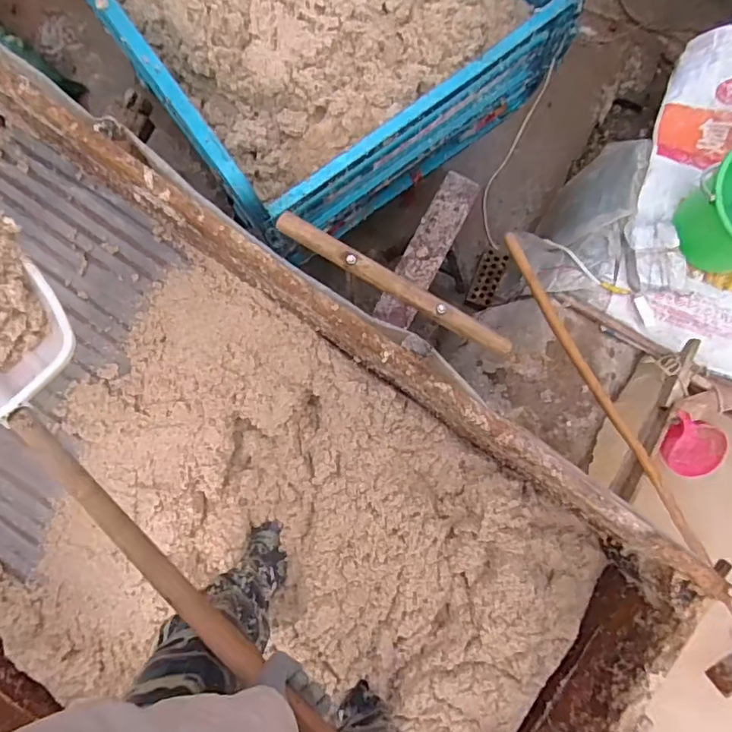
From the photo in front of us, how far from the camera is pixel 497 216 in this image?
2.287m

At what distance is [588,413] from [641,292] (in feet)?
1.173

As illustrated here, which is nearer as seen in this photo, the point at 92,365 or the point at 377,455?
the point at 377,455

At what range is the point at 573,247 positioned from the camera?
1578mm

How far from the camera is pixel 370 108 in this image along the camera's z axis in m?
1.488

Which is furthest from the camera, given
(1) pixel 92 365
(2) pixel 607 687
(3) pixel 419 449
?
(1) pixel 92 365

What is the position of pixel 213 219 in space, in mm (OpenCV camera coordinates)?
(-263, -252, 945)

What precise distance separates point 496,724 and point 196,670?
726 millimetres

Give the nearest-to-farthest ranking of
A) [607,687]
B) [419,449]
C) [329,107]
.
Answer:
[607,687] < [419,449] < [329,107]

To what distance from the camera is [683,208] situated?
1514 millimetres

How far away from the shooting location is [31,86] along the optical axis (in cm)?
98.5

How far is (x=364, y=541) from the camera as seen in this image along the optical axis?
1153 millimetres

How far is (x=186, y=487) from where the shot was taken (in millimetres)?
1190

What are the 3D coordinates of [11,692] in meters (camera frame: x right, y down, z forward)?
(-0.705, 0.650, 1.089)

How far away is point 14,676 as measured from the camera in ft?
3.690

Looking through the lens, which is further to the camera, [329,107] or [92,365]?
[329,107]

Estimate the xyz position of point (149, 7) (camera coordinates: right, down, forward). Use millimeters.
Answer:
(-629, -1039, 1588)

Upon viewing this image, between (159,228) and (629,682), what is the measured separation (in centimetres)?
135.1

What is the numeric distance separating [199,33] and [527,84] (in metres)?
1.040

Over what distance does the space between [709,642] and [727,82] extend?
5.374ft

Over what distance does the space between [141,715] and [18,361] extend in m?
0.776

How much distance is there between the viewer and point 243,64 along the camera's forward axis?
1.435m
